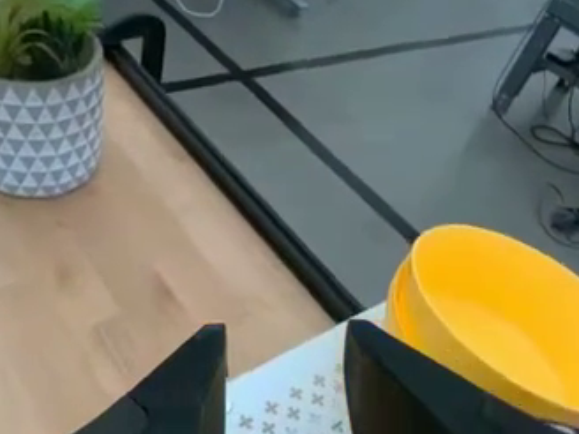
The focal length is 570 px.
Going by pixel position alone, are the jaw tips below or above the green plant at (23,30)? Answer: below
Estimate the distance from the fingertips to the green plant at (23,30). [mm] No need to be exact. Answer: 428
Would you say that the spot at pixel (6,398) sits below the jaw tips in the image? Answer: yes
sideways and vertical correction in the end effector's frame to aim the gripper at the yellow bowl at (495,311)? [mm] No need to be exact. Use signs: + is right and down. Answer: [145, 95]
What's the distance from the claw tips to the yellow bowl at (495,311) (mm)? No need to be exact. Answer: 264
